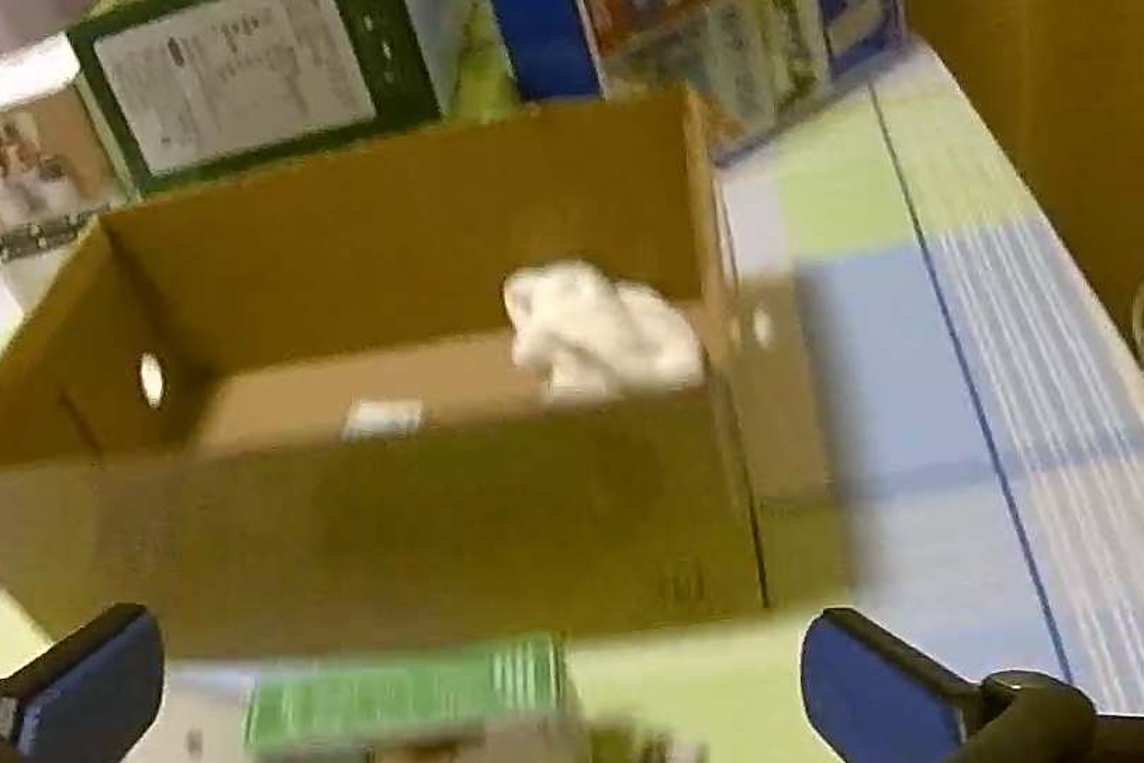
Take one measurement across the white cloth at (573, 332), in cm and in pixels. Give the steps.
Actual span ≈ 8.5 cm
Edges: (514, 341), (682, 316)
Apparent span = √((682 − 514)² + (341 − 316)²) = 170 px
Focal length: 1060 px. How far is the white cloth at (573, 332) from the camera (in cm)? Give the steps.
Distance from the camera = focal length × actual span ÷ apparent span = 1060 × 8.5 ÷ 170 = 53.0 cm
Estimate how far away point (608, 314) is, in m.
0.501
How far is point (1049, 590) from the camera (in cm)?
36.1
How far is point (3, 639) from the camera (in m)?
0.511
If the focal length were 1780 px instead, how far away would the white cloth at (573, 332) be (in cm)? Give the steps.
Distance from the camera = focal length × actual span ÷ apparent span = 1780 × 8.5 ÷ 170 = 89.0 cm
